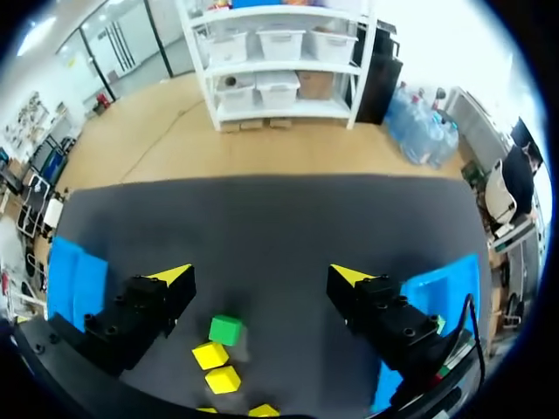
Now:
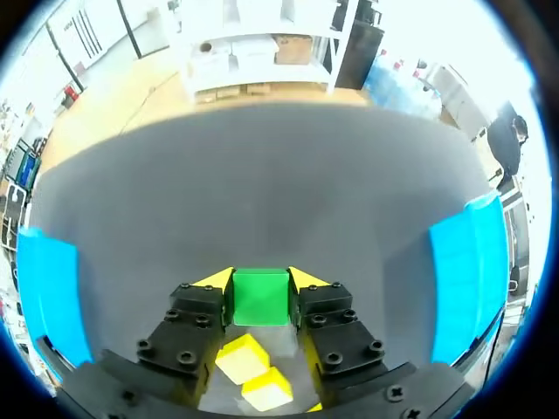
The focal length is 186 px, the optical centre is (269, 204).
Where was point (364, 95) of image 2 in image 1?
[383, 130]
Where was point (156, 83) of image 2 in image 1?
[186, 106]
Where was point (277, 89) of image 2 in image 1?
[298, 124]
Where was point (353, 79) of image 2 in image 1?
[373, 113]
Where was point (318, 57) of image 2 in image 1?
[340, 91]
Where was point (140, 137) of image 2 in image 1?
[162, 191]
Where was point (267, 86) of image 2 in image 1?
[289, 121]
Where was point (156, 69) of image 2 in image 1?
[186, 92]
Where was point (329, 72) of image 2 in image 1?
[350, 107]
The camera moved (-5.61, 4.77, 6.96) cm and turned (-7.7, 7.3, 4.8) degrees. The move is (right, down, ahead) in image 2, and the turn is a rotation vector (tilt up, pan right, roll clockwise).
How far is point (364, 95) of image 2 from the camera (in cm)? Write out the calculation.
In image 1: (383, 130)
Lens distortion: too large to triangulate
Depth ≈ 125.9 cm
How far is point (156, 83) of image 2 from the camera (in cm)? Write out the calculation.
In image 1: (186, 106)
Lens distortion: too large to triangulate
Depth ≈ 131.5 cm
